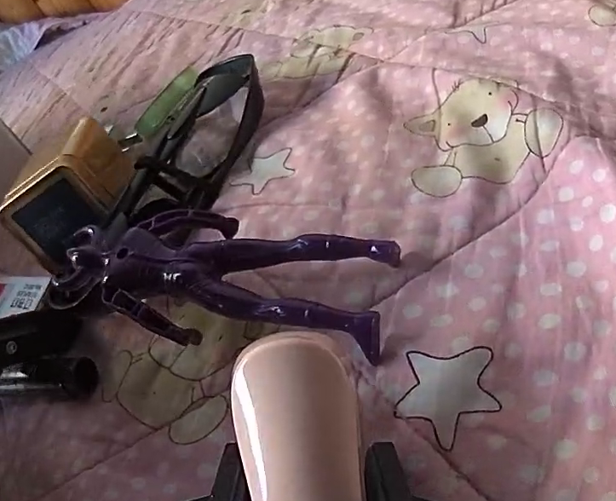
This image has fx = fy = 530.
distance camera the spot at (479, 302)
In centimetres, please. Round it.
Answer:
14 centimetres.
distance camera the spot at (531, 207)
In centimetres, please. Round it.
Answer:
15 centimetres.
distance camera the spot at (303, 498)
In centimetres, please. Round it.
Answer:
9 centimetres.
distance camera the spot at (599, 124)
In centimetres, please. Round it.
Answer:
16 centimetres.
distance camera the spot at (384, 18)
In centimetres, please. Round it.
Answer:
28 centimetres.
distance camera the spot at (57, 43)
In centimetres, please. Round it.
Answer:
63 centimetres.
